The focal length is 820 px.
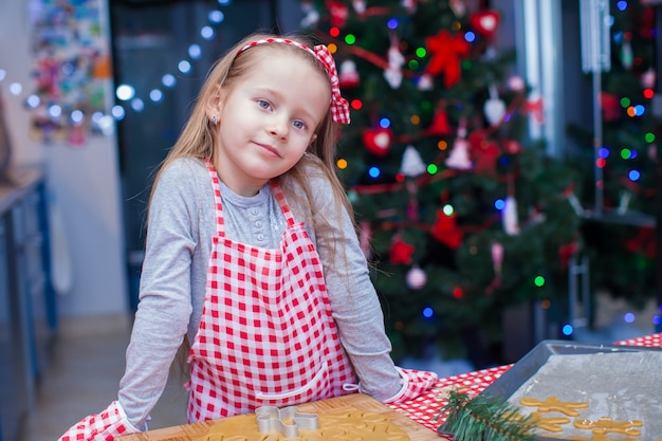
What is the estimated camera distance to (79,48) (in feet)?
16.1

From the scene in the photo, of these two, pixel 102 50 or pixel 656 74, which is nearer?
pixel 656 74

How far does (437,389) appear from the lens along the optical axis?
116 cm

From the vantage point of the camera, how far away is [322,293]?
3.88 ft

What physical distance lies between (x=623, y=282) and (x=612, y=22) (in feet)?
3.72

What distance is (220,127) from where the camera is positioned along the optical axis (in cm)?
117

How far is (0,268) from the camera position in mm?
2857

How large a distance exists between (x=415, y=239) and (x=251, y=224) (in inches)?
76.0

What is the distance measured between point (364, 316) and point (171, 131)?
15.3 ft

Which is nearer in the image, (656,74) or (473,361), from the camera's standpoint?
(656,74)

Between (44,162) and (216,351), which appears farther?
(44,162)

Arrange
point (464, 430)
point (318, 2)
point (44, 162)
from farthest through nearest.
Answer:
point (44, 162) → point (318, 2) → point (464, 430)

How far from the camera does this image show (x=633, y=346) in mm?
1193

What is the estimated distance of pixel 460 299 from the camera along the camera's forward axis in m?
3.13

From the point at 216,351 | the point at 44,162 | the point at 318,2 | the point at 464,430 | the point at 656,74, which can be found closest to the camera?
the point at 464,430

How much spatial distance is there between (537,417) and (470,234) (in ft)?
7.40

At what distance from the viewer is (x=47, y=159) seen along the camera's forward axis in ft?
16.2

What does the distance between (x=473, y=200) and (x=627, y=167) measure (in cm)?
79

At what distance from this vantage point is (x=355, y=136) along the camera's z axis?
3.10 metres

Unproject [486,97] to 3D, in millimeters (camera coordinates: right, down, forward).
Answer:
(622, -489, 3285)

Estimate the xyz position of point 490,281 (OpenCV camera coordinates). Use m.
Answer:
(0.61, 0.23, 3.14)

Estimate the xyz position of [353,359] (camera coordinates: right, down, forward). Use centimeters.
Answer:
(3, 20, 117)

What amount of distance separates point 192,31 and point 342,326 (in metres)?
4.60
